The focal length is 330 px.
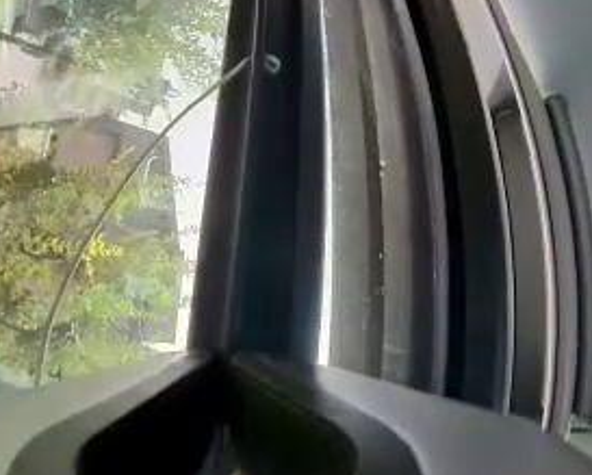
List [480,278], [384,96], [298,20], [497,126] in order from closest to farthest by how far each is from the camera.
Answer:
[298,20], [480,278], [384,96], [497,126]

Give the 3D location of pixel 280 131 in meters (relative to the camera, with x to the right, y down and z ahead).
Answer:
(-0.005, -0.043, 0.130)

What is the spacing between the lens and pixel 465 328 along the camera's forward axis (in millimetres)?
230

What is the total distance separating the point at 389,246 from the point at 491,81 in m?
0.677

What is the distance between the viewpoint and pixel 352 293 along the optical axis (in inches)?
10.41

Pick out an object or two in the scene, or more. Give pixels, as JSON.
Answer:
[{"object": "screen bar", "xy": [256, 157]}]

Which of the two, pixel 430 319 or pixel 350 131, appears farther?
pixel 350 131

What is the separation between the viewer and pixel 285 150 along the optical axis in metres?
0.130

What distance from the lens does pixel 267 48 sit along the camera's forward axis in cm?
13.3

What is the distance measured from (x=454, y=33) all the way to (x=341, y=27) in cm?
11.6

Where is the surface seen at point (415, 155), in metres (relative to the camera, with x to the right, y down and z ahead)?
(0.097, -0.063, 0.259)

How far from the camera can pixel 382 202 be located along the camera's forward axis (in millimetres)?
266

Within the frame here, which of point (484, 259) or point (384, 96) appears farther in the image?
point (384, 96)

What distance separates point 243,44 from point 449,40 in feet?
0.780

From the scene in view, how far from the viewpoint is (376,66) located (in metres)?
0.288

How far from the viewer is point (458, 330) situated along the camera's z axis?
230mm

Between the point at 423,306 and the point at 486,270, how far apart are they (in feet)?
0.174

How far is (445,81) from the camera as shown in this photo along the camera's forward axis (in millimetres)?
263
